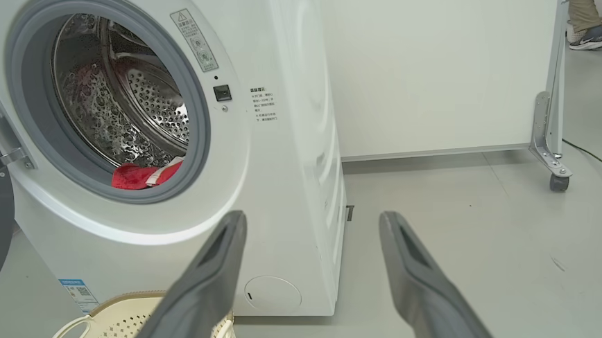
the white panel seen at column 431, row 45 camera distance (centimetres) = 85
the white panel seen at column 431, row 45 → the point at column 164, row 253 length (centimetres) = 76
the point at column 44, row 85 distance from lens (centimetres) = 52
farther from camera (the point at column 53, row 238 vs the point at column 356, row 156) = point at column 356, row 156
